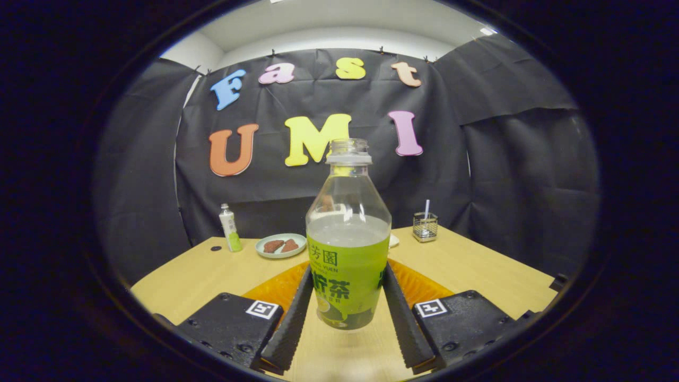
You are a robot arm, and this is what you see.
Comparing the light wooden table located at 477,270 and the surface at 233,198, the more distant object is the surface at 233,198.
From the camera, the green label located at 348,279 is more distant than the surface at 447,302 by 4.3 centimeters.
For the surface at 417,153 versus the surface at 366,311, the deeper object is the surface at 417,153.
